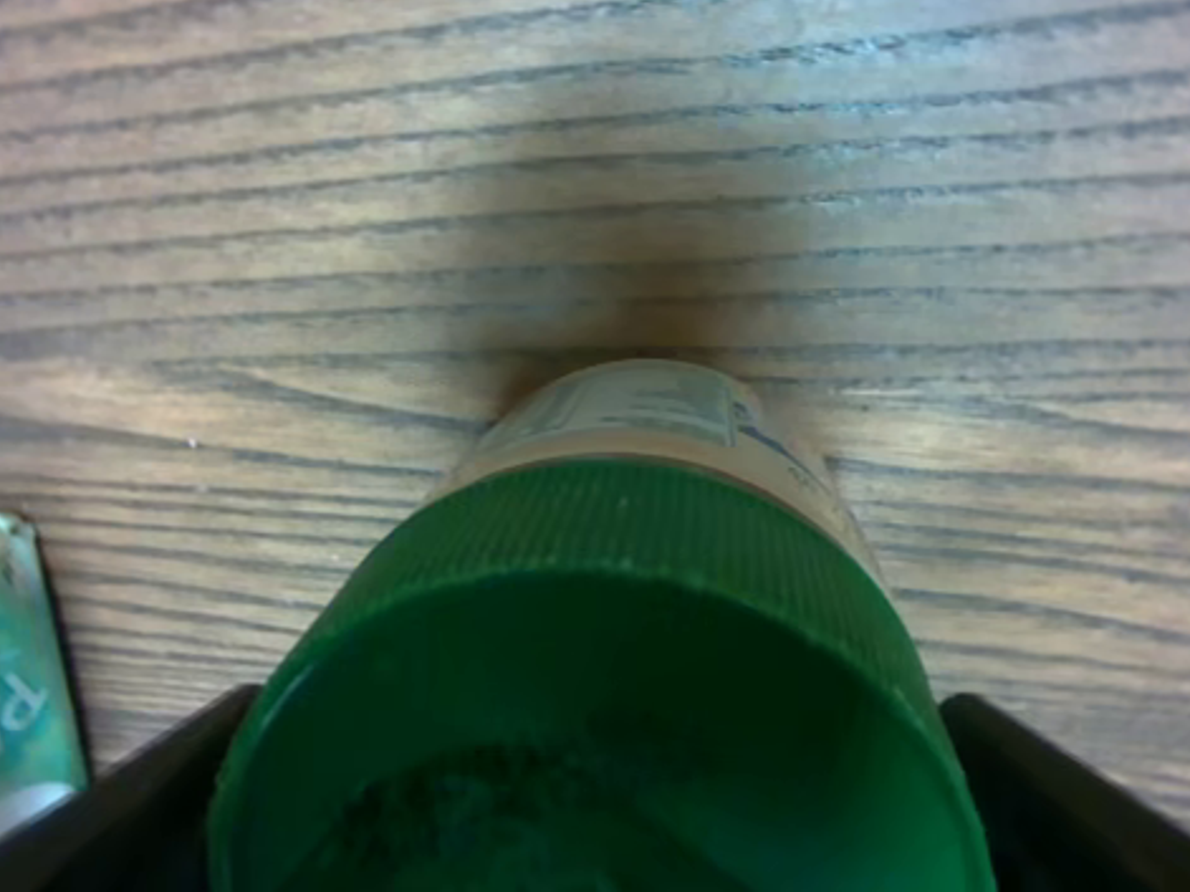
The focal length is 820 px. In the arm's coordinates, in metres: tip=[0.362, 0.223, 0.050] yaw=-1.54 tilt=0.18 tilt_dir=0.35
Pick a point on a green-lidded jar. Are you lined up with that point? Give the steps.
Green-lidded jar: at (595, 701)
Going straight down, the gripper lands at: (648, 548)
Offset right in the picture ≈ 0.000 m
Offset up in the picture ≈ 0.025 m (measured in the arm's xy plane; from this camera angle, the point appears below the landing spot)
Picture right, in the arm's axes = (cos(yaw), sin(yaw)) = (cos(-1.54), sin(-1.54)) = (0.031, -1.000)
Picture up, in the arm's axes = (-sin(yaw), cos(yaw)) = (1.000, 0.031)
Move = offset right × picture right + offset up × picture up = 0.000 × (0.031, -1.000) + 0.025 × (1.000, 0.031) = (0.025, 0.001) m
Goal = tip + move = (0.362, 0.223) + (0.025, 0.001) = (0.387, 0.224) m
Distance to move = √(0.025² + 0.001²) = 0.025 m
Lined up (within 0.02 m)? 0.025 ≥ 0.02, so no
